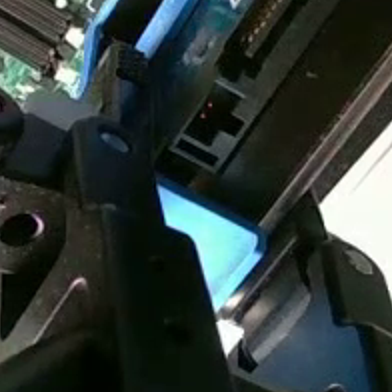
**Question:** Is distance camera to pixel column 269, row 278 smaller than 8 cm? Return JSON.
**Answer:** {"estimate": false}

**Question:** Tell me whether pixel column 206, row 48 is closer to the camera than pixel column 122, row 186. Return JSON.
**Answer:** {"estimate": false}

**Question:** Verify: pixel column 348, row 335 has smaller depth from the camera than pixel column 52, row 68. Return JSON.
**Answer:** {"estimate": true}

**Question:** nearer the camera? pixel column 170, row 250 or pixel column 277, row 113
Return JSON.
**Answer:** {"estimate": "pixel column 170, row 250"}

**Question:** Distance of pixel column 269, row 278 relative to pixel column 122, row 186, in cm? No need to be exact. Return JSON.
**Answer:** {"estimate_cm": 4}

